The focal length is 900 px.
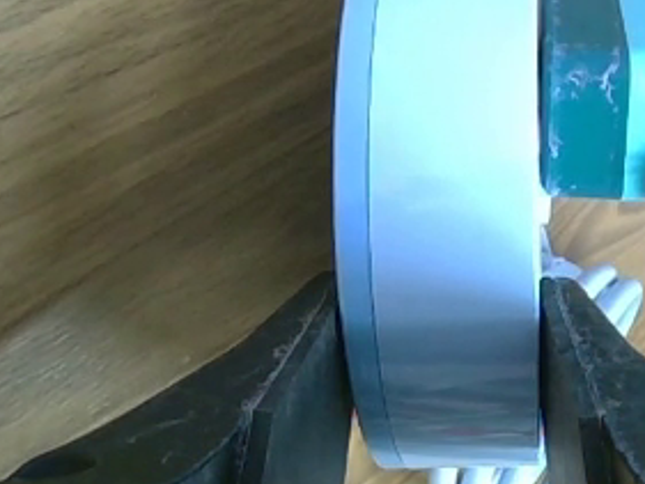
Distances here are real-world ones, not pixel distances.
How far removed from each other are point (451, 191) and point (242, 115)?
2.73 inches

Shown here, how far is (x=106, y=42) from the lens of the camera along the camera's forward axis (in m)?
0.153

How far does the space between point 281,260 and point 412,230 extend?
7.7 centimetres

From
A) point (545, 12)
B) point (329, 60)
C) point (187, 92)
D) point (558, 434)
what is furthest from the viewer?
point (329, 60)

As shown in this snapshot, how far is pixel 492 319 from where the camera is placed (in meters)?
0.121

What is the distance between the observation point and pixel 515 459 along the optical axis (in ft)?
0.472

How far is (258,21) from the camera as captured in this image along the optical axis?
17.2 centimetres

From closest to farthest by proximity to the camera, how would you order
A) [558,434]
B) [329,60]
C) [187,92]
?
[558,434]
[187,92]
[329,60]

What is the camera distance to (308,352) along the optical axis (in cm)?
11.1

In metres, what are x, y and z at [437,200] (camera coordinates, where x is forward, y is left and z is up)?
(0.117, -0.015, 0.005)

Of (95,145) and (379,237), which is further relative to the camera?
(95,145)

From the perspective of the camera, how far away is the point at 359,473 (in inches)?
9.03

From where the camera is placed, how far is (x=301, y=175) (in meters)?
0.190

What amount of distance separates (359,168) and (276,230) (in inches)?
2.84

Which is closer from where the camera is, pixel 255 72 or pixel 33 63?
pixel 33 63

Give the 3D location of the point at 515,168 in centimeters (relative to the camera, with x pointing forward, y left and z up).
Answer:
(11.5, -2.5, 1.0)

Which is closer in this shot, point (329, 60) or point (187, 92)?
point (187, 92)

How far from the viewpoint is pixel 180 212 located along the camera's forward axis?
17.2 cm

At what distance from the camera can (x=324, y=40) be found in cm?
18.5

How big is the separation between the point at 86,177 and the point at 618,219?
0.643ft

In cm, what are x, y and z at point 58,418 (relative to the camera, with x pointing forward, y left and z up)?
(16.6, 4.4, -3.0)

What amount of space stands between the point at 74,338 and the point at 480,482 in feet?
0.365
